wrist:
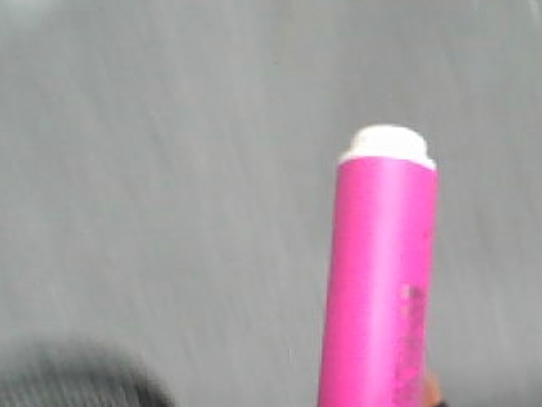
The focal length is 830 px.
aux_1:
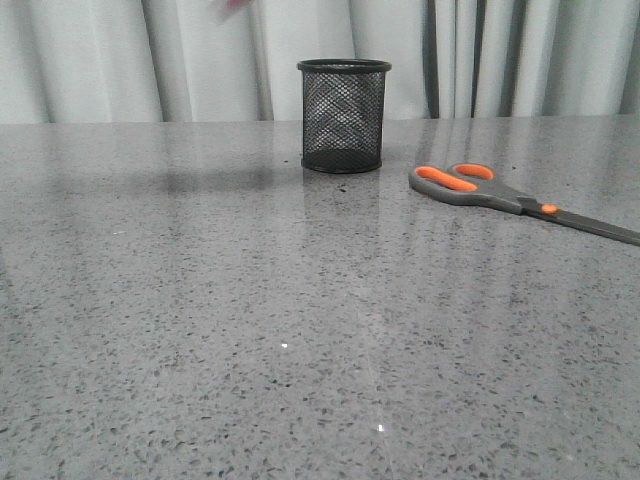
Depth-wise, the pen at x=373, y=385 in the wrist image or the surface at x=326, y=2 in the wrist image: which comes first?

The pen at x=373, y=385 in the wrist image.

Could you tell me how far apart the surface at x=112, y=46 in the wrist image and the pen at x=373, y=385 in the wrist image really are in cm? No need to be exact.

49 cm.

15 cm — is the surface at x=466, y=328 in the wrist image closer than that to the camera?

Nope.

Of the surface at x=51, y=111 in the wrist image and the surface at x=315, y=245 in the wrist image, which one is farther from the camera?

The surface at x=51, y=111 in the wrist image.

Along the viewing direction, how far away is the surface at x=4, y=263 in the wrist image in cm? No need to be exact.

43 cm.

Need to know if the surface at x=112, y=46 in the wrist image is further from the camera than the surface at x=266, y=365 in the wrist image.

Yep.

